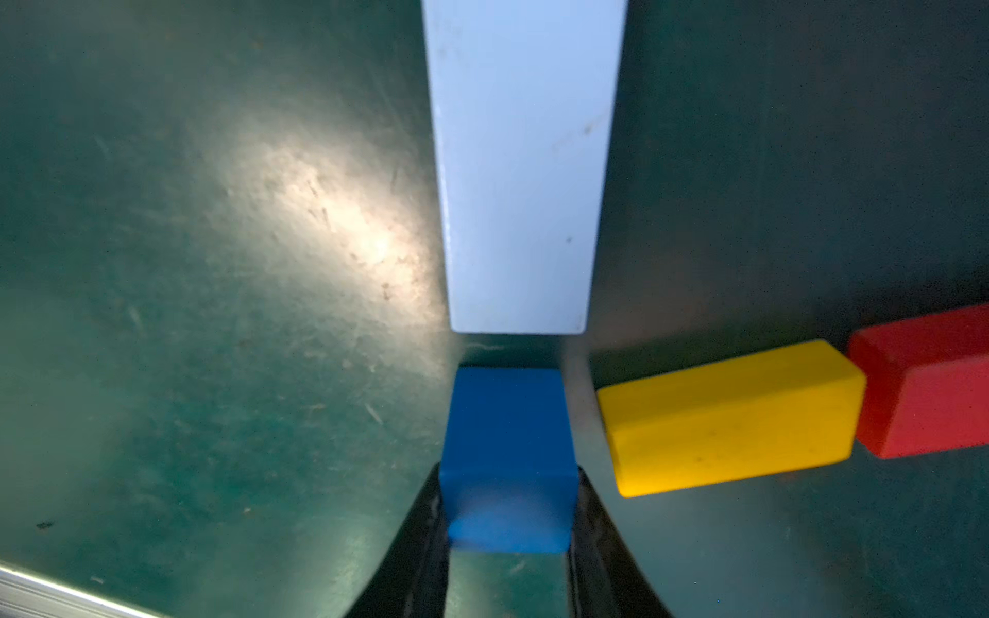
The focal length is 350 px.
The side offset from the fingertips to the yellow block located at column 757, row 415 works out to 2.3 inches right.
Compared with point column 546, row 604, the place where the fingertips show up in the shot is higher.
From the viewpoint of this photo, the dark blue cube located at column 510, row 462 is 2.9 inches away.
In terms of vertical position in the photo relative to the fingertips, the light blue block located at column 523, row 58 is further up.
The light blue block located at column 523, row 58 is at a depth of 2.1 inches.
